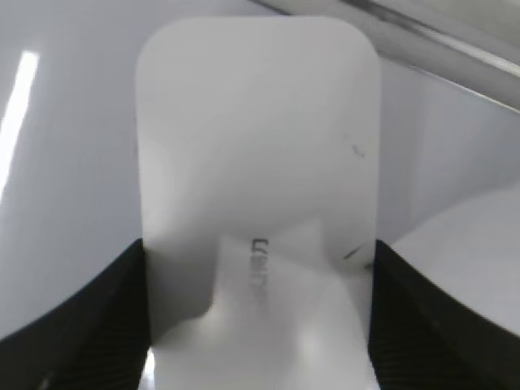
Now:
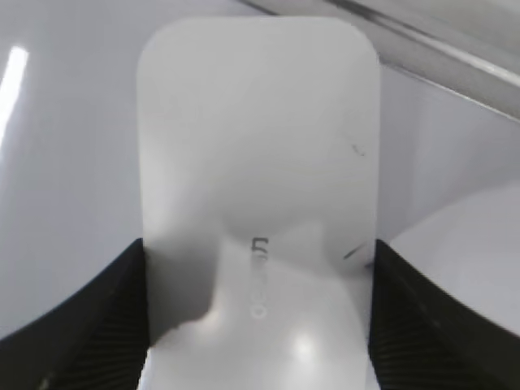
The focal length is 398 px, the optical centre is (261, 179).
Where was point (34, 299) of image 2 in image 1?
hidden
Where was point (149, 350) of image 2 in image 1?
moved
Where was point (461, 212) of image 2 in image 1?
out of view
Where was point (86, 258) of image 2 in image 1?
hidden
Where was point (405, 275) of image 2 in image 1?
on the gripper
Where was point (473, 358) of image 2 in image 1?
on the gripper
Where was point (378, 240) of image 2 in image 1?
on the gripper
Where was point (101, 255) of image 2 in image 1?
hidden
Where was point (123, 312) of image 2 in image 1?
on the gripper
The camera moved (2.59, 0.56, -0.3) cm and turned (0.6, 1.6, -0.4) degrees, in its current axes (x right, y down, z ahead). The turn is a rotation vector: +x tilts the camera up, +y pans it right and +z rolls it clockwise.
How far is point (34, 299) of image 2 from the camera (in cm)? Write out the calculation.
Same point in image 1: hidden, so can't triangulate
Depth ≈ 14.7 cm
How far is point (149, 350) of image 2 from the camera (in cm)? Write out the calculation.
Same point in image 1: it moved, so can't triangulate
Depth ≈ 11.0 cm
